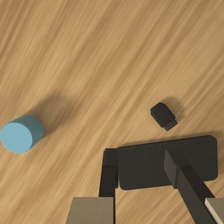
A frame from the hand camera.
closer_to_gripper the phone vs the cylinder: the phone
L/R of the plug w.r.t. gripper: right
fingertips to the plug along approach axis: 10.4 centimeters
